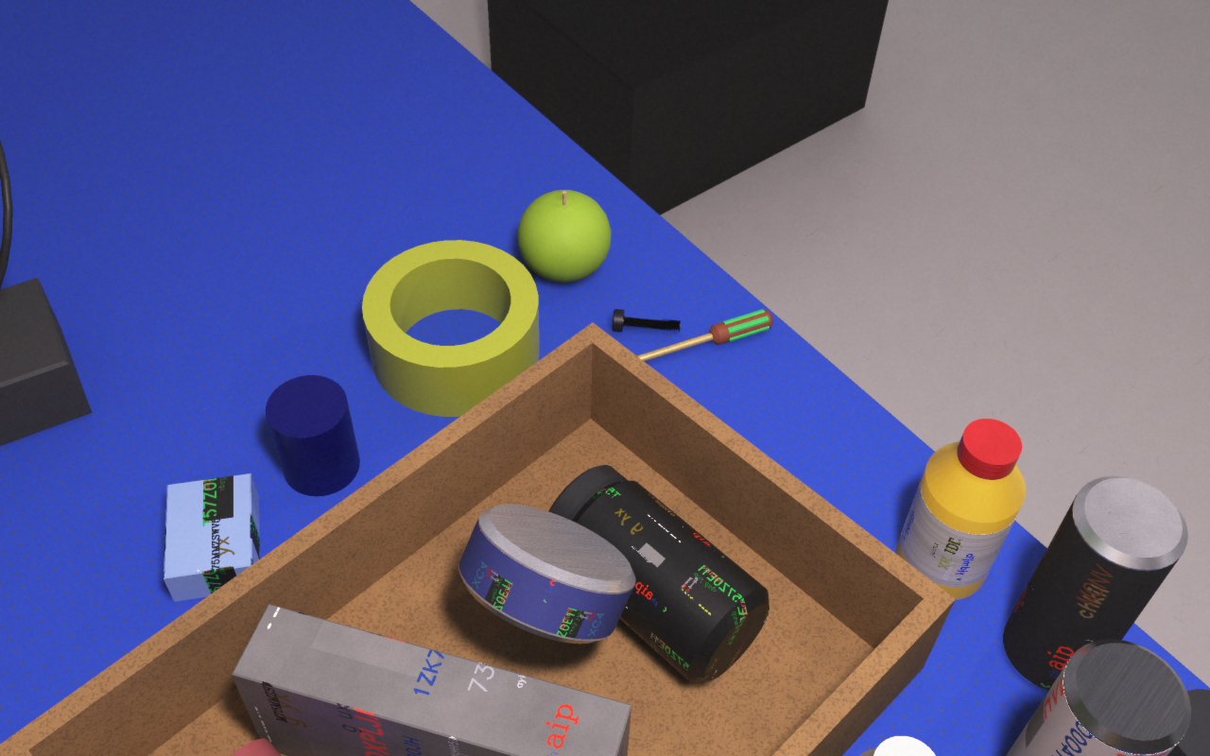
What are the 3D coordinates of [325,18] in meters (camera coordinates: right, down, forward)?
(-0.238, -0.306, 1.061)

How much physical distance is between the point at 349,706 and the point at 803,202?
5.506ft

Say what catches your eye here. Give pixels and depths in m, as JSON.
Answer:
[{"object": "cylinder", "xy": [313, 435], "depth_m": 0.703}, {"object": "jar", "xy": [670, 575], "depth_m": 0.642}]

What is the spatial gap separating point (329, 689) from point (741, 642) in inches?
8.50

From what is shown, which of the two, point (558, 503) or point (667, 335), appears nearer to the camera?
point (558, 503)

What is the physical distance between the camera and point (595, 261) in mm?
838

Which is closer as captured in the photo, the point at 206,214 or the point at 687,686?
the point at 687,686

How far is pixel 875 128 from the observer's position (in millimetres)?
2254

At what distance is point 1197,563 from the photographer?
1.67 metres

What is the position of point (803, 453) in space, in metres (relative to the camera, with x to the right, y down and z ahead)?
(0.124, 0.047, 0.775)

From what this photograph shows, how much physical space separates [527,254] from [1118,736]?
1.565ft

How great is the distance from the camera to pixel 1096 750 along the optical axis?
527 millimetres

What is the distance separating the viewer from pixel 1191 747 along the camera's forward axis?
0.57 metres

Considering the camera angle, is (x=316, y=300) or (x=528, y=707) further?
(x=316, y=300)

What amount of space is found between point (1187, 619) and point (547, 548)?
130.3cm

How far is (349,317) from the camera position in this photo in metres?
0.84

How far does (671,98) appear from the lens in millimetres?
1907

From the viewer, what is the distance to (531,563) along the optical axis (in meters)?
0.58
